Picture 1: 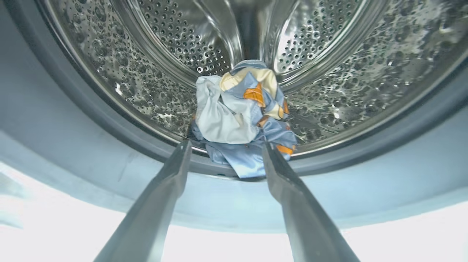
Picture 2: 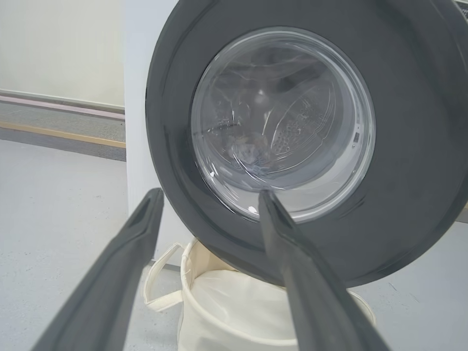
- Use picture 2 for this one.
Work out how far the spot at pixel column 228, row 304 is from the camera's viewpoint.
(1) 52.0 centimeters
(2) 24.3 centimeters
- (1) 52.0 centimeters
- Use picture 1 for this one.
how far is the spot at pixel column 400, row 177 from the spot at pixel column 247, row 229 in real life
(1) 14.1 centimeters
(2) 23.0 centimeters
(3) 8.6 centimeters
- (1) 14.1 centimeters
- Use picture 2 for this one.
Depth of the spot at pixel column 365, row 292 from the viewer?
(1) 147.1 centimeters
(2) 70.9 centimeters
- (2) 70.9 centimeters
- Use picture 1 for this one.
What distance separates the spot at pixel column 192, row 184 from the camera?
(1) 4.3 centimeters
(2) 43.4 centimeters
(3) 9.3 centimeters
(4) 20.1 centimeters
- (4) 20.1 centimeters
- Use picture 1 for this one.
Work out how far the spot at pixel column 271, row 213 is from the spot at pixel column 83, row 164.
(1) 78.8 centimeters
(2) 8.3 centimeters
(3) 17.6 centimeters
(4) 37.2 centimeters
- (3) 17.6 centimeters
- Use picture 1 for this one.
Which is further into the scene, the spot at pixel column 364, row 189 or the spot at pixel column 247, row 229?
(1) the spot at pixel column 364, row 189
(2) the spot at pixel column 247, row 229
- (2) the spot at pixel column 247, row 229
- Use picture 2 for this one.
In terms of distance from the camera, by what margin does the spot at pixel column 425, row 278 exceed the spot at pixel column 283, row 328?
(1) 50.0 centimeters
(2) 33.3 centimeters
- (2) 33.3 centimeters
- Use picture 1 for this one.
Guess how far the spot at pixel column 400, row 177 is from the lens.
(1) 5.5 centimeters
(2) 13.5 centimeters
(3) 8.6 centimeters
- (2) 13.5 centimeters
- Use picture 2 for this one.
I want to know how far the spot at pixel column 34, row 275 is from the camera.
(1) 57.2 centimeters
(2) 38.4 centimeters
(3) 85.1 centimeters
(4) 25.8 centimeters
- (1) 57.2 centimeters
